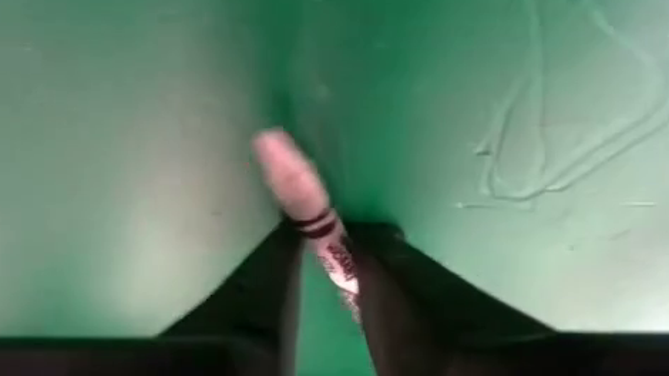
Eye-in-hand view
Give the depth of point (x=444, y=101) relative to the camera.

Estimated at 79 mm.

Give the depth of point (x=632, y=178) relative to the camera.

Estimated at 96 mm.

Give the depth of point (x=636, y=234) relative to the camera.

Estimated at 108 mm.

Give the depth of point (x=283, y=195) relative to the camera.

Estimated at 88 mm.

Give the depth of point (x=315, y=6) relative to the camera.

Estimated at 66 mm.

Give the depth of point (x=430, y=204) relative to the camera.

Estimated at 94 mm.

